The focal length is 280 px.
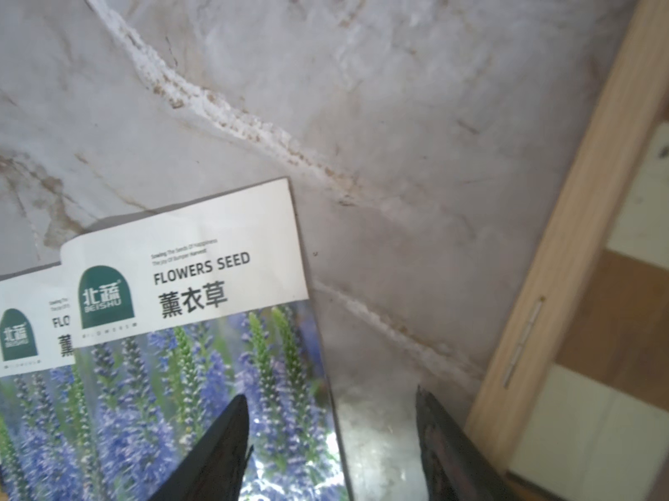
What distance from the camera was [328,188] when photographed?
101 millimetres

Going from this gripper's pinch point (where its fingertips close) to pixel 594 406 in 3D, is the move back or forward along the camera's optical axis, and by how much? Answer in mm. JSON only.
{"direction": "back", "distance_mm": 35}

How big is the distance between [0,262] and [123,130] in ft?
0.310

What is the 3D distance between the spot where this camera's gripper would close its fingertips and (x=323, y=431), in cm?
1.6

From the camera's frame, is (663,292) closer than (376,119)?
Yes

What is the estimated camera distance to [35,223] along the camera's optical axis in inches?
5.24

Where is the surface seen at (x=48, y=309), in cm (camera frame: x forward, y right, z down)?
(13.3, -13.6, 2.6)

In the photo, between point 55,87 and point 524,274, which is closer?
point 524,274

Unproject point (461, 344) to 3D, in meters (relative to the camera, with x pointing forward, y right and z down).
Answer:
(0.093, 0.042, 0.029)

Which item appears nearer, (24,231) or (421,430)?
(421,430)

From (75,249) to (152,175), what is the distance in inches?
2.04

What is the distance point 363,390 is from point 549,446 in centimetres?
5.4

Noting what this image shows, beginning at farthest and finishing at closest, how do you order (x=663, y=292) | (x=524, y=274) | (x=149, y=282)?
(x=149, y=282)
(x=524, y=274)
(x=663, y=292)

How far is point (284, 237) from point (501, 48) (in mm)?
91

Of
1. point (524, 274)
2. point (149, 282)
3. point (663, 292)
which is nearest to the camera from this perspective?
point (663, 292)

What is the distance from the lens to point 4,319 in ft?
0.456

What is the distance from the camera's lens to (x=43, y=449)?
13.6 cm

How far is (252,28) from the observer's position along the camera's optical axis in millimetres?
106

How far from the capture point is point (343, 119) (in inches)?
3.91

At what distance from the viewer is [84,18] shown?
0.123 meters

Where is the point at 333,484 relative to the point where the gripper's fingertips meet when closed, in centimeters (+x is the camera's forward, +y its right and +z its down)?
(0.9, -0.1, 3.1)

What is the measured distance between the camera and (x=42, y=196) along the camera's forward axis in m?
0.132

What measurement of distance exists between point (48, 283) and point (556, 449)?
0.199 meters

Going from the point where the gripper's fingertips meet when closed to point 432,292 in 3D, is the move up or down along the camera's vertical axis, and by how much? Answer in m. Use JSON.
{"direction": "up", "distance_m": 0.037}

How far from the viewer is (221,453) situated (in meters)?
0.073

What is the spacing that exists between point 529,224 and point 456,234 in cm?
2.1

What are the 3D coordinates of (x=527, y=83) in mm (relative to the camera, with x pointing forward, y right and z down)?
(86, 60, -48)
